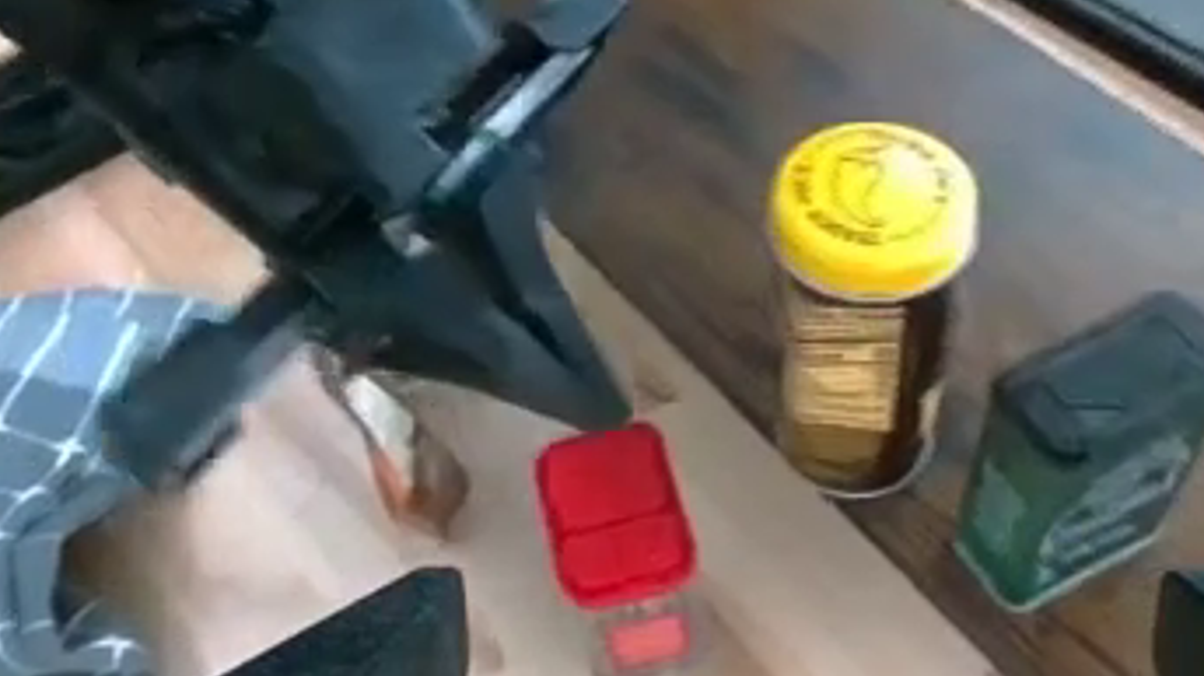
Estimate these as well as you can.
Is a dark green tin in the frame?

yes

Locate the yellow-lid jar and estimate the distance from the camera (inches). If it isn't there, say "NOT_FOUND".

866,309, 11.1 inches

